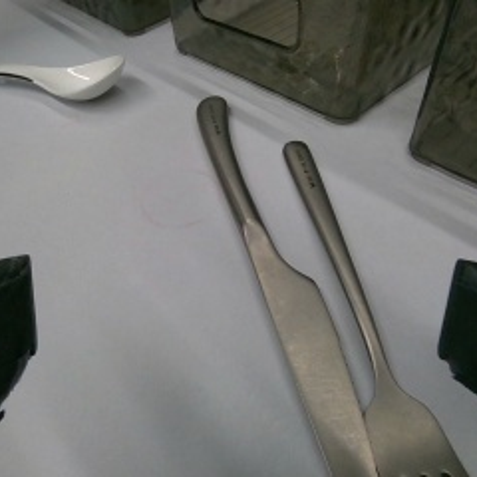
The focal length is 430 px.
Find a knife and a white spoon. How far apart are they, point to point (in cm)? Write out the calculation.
Knife: at (309, 336), depth ≈ 15.3 cm
White spoon: at (76, 84), depth ≈ 27.6 cm
Difference across the image ≈ 17.7 cm
Depth difference = 27.6 - 15.3 = 12.3 cm
Distance = sqrt(difference across the image^2 + depth difference^2) = sqrt(17.7^2 + 12.3^2) = 21.6 cm
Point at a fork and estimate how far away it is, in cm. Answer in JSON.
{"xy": [410, 444], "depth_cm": 12.6}
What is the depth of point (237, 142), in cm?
23.2
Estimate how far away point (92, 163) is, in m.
0.238
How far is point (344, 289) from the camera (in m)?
0.164
